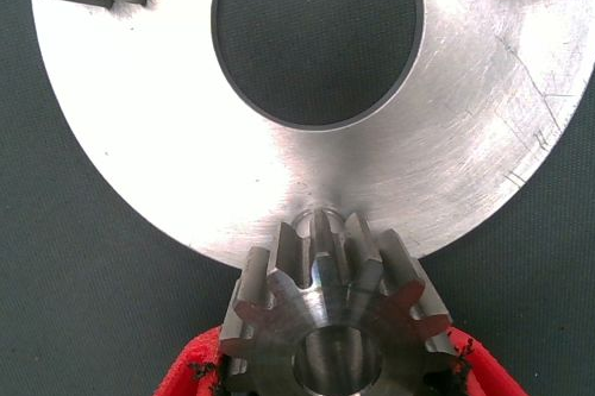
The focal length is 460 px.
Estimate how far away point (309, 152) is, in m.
0.119
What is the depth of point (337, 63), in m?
0.117
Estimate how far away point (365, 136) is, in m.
0.118
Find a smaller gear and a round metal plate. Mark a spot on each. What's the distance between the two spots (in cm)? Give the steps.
Smaller gear: pixel (336, 324), depth ≈ 7.7 cm
Round metal plate: pixel (428, 165), depth ≈ 12.0 cm
Gap across the image ≈ 4.2 cm
Depth gap = 12.0 − 7.7 = 4.3 cm
Straight-line distance = √(gap across the image² + depth gap²) = √(4.2² + 4.3²) = 6.0 cm
